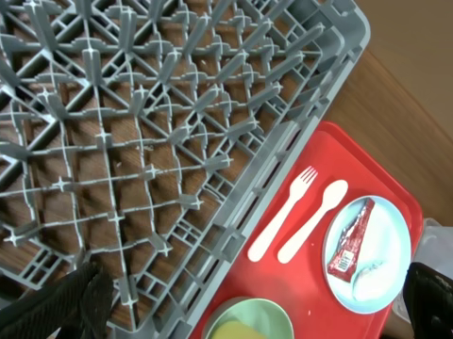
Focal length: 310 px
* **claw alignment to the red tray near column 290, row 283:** 4.6 cm to the right and 26.6 cm down
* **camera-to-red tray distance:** 43.7 cm
